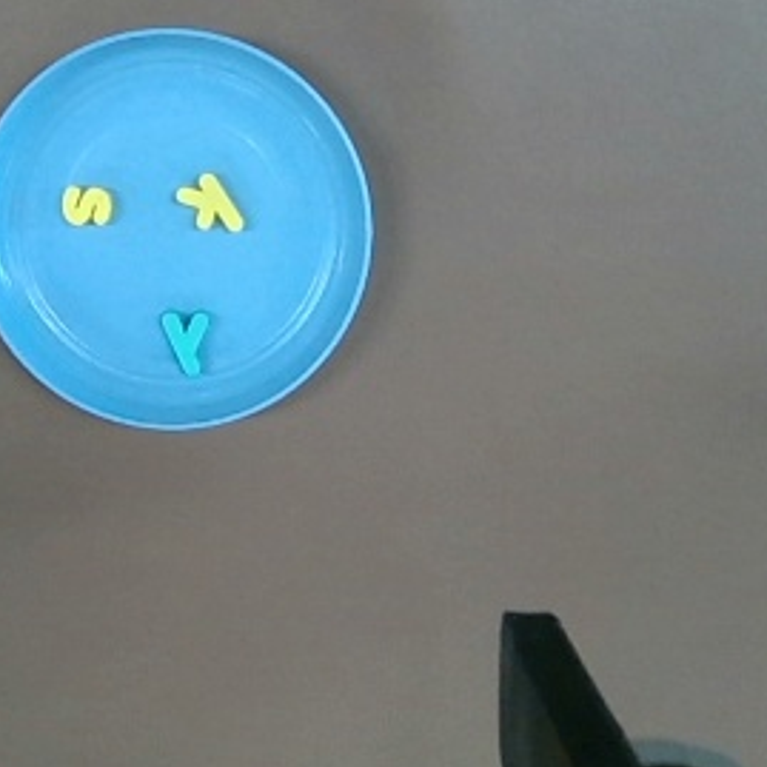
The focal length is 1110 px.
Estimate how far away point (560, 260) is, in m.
0.563
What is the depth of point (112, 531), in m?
0.583
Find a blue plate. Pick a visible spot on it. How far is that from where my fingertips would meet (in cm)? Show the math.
Where the fingertips would meet: at (179, 638), depth: about 16.4 cm
Blue plate: at (297, 109), depth: about 54.3 cm
Forward = object depth - fingertip depth = 54.3 - 16.4 = 37.9 cm
Right of the fingertips: about 3.4 cm
Down from the fingertips: about -11.7 cm
Straight-line distance = sqrt(forward^2 + right^2 + down^2) = sqrt(37.9^2 + 3.4^2 + (-11.7)^2) = 39.8 cm
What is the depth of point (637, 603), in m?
0.583
